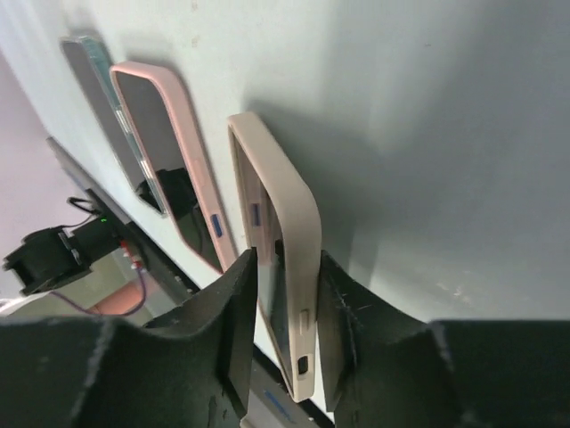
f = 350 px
fingertip distance (the beige-cased phone at pixel [285, 215]): 46 mm
